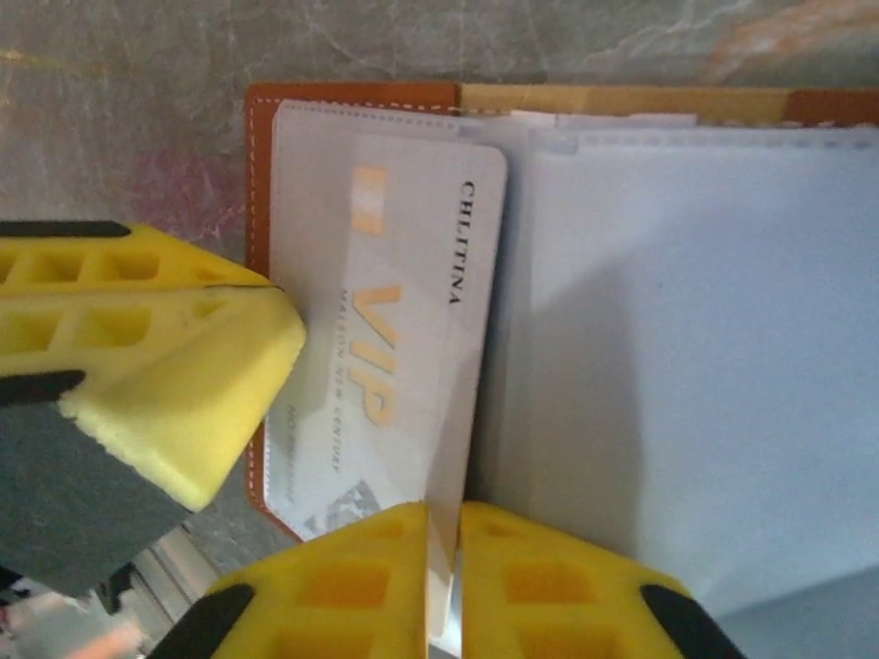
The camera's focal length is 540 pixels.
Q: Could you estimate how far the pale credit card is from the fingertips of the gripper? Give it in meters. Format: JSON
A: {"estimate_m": 0.05}
